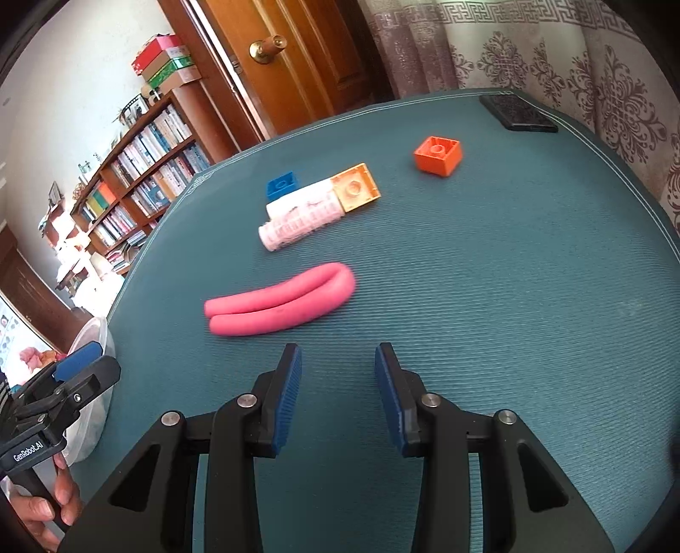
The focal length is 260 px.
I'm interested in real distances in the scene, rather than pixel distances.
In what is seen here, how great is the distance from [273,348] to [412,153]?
9.28 inches

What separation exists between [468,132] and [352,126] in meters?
0.195

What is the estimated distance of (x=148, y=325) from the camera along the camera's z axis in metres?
0.242

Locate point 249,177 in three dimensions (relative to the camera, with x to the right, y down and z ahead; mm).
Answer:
(-139, -171, 381)

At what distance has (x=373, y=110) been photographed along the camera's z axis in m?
0.394

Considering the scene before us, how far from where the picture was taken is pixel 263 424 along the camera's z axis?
7.0cm

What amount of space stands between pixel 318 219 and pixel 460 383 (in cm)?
15.4

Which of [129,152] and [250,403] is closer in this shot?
[250,403]

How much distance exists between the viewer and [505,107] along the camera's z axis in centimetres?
25.2

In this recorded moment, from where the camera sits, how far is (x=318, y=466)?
108 mm

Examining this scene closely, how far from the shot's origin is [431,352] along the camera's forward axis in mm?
125

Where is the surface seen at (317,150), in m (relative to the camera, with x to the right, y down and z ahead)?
(-0.026, -0.193, 0.344)

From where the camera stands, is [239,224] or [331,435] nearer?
[331,435]

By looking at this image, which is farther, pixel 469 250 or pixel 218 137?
pixel 218 137

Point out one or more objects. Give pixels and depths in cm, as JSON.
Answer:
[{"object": "pale orange block", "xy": [355, 187], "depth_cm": 20.2}, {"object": "darker orange block", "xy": [438, 155], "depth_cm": 19.2}, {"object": "pink bottle", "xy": [298, 226], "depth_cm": 20.3}, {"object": "black phone", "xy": [519, 113], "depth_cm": 22.9}, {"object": "folded pink roller", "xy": [281, 302], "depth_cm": 17.1}]

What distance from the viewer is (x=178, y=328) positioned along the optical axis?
0.702 ft

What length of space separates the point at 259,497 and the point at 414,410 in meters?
0.108

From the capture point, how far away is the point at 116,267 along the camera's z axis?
5.412ft
